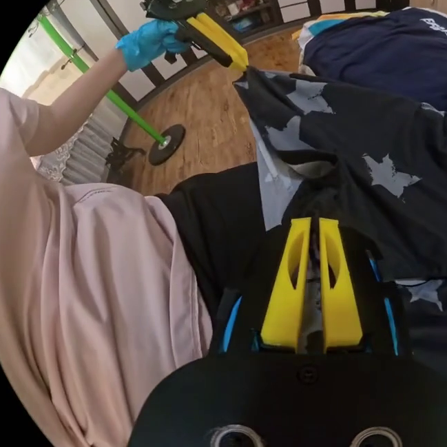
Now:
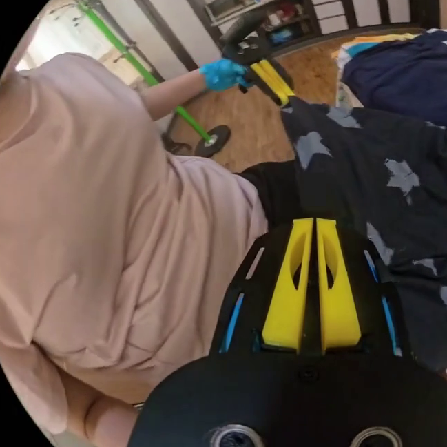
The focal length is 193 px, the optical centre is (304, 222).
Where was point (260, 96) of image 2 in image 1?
[216, 90]
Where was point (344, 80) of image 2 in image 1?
[306, 61]
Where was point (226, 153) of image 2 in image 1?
[181, 155]
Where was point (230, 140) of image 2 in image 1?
[185, 140]
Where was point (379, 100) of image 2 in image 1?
[350, 80]
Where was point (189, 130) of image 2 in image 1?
[142, 134]
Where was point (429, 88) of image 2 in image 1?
[411, 66]
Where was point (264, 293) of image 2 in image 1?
on the gripper
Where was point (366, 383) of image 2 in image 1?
on the gripper
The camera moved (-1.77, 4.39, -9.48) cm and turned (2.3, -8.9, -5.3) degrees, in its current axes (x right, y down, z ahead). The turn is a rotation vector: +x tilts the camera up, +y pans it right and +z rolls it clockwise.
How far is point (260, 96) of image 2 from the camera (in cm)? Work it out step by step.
Match in image 1: (216, 90)
Lens distortion: too large to triangulate
Depth by eye ≈ 159.9 cm
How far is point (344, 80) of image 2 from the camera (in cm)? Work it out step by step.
Match in image 1: (306, 61)
Lens distortion: too large to triangulate
Depth by eye ≈ 56.2 cm
